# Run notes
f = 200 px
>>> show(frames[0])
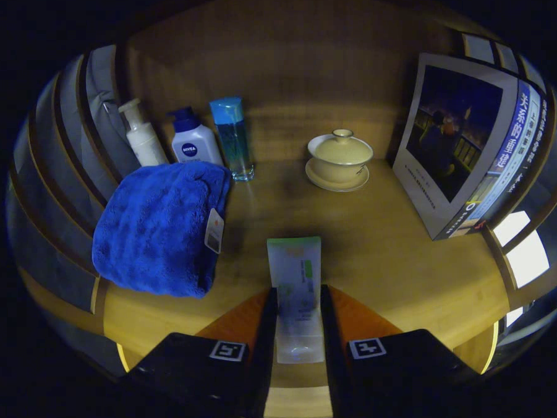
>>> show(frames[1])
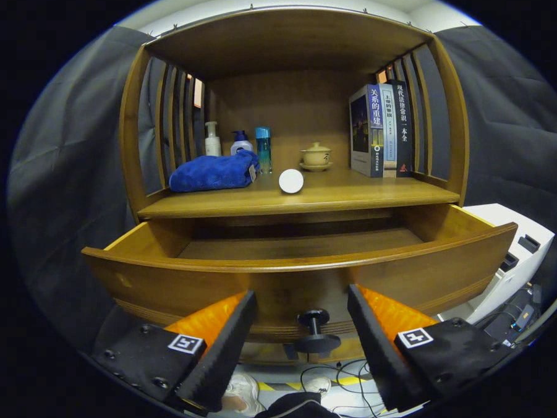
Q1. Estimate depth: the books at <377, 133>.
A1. 36.4 cm.

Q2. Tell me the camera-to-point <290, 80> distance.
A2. 49.6 cm.

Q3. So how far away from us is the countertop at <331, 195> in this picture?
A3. 28.7 cm.

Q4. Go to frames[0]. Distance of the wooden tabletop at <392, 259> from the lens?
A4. 18.7 cm.

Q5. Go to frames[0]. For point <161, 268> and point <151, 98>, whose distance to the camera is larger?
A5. Point <151, 98>.

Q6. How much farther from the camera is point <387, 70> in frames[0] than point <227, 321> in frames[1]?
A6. 9.0 cm.

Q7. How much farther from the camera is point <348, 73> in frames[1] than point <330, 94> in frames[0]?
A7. 24.1 cm.

